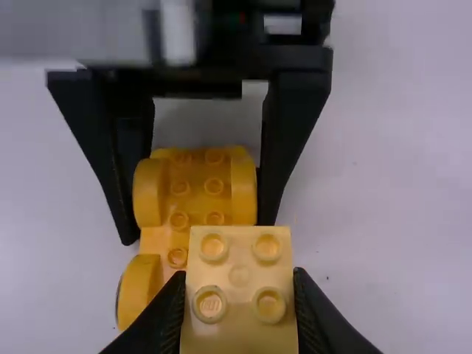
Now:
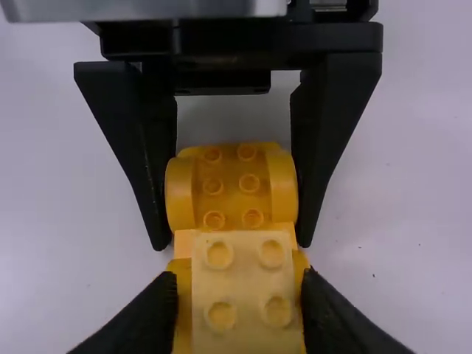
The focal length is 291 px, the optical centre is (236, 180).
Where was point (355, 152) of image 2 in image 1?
[319, 159]
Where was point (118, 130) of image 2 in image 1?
[88, 134]
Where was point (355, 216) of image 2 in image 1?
[313, 219]
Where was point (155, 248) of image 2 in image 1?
[123, 243]
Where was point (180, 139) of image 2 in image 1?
[156, 138]
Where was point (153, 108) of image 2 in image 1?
[122, 113]
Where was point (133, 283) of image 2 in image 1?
[104, 271]
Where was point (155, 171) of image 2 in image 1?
[123, 171]
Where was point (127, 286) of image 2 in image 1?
[97, 274]
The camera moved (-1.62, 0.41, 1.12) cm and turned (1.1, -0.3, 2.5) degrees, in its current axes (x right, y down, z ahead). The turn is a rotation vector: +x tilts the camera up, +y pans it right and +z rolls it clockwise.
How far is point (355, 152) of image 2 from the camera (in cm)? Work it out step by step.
Same point in image 1: (319, 159)
Lens distortion: small
Without the rotation = (319, 159) rotated by (-1.1, 0.3, -2.5) degrees = (320, 161)
Shift in x = 320 - 355 = -35 px
Pixels from centre = 320 - 236 = 84 px
Depth = (focal length * move right - pixels from centre * move ahead) / shift = (291 * (-1.62) - 84 * 1.12) / (-35) = (-471.42 - 94.08) / (-35) = -565.5 / (-35) = 16.2 cm
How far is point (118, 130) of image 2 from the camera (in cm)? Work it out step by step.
Same point in image 1: (88, 134)
Lens distortion: small
Without the rotation = (88, 134) rotated by (-1.1, 0.3, -2.5) degrees = (89, 146)
Shift in x = 89 - 118 = -29 px
Pixels from centre = 89 - 236 = -147 px
Depth = (focal length * move right - pixels from centre * move ahead) / shift = (291 * (-1.62) - (-147) * 1.12) / (-29) = (-471.42 - (-164.64)) / (-29) = -306.78 / (-29) = 10.6 cm
